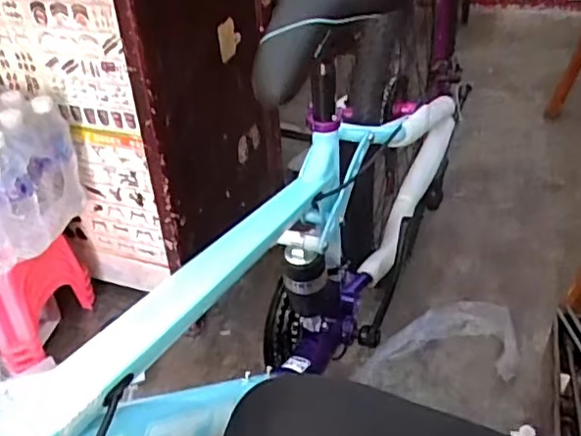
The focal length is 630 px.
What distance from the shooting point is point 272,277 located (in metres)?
1.228

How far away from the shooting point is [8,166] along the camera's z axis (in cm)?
91.9

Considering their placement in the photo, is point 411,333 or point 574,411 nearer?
point 574,411

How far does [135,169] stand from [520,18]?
2.066 m

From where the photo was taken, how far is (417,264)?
1.322 m

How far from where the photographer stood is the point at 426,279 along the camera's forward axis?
1.293m

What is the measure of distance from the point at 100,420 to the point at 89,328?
920 millimetres

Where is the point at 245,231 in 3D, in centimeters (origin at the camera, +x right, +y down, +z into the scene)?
(-4.4, 1.3, 61.1)

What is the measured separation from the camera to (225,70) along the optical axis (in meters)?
1.074

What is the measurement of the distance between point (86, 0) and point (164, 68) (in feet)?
0.489

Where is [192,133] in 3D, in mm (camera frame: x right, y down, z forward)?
(-172, -147, 1094)

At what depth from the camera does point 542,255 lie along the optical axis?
4.591 ft

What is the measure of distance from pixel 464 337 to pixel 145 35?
0.768 metres

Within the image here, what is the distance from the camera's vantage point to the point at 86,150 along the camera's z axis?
107.4 centimetres

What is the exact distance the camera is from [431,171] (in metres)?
1.062

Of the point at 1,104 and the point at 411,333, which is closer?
the point at 1,104

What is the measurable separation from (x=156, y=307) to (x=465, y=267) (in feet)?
3.172

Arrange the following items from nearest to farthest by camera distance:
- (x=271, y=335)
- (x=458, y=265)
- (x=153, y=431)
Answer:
1. (x=153, y=431)
2. (x=271, y=335)
3. (x=458, y=265)

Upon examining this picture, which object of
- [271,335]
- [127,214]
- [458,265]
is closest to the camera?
[271,335]

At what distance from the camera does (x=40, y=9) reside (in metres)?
0.922

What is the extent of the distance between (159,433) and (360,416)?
15.3 cm

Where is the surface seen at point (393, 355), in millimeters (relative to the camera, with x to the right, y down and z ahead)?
(185, 247, 1149)

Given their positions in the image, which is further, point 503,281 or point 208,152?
point 503,281
